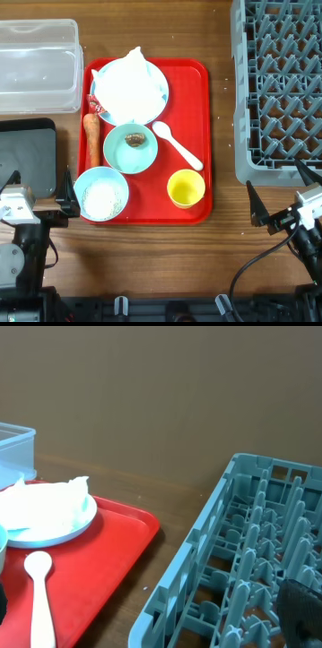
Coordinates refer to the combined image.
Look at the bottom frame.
<question>Which of the spoon at pixel column 39, row 594 and the rack at pixel column 303, row 550 is closer to the fingertips?</question>
<answer>spoon</answer>
